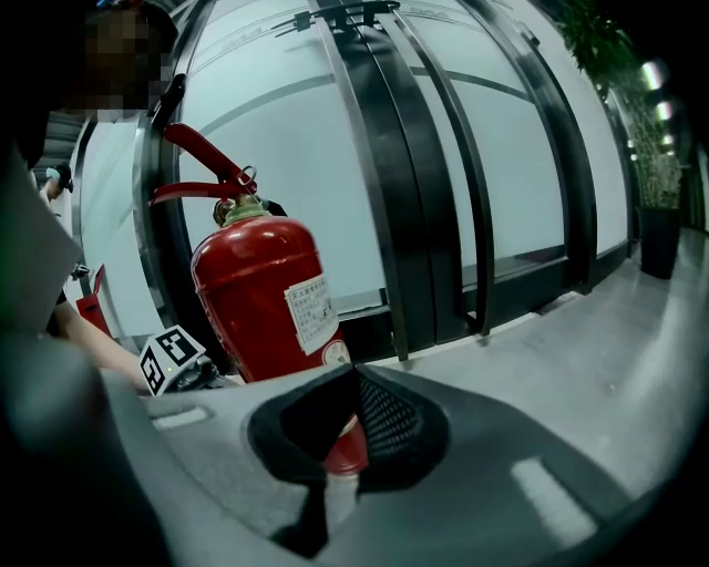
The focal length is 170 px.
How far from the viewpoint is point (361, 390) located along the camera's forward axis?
0.09m

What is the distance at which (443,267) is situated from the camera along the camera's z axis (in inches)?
16.41

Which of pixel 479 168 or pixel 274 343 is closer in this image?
pixel 274 343

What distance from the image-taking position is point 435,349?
0.46m

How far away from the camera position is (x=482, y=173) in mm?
276

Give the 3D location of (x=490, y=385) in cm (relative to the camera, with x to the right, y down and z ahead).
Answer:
(33.0, 25.3, 30.4)

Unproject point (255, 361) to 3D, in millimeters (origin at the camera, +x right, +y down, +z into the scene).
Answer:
(-90, 70, 128)

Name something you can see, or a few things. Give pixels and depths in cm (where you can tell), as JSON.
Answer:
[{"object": "extinguisher", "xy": [273, 298], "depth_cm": 12.0}, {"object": "potted plant", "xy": [653, 145]}]

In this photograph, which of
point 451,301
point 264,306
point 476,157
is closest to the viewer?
point 264,306

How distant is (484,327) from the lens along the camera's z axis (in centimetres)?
37.9

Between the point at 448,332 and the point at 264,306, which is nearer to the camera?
the point at 264,306

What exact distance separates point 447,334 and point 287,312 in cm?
50.3

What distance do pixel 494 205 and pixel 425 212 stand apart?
23.6 centimetres

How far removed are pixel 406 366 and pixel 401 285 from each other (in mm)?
232

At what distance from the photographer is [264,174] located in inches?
14.06

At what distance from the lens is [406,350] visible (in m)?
0.42

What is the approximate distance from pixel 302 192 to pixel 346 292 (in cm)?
28.3

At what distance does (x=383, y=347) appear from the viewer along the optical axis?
1.554 ft
